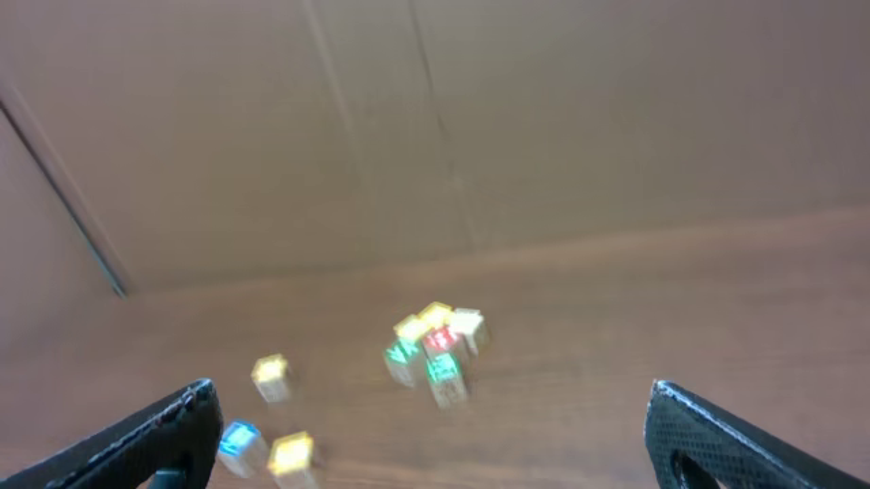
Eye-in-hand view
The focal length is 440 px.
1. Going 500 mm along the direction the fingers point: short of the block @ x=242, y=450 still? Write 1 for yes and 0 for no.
0
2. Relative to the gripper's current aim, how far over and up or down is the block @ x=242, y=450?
Left: 171 mm / down: 261 mm.
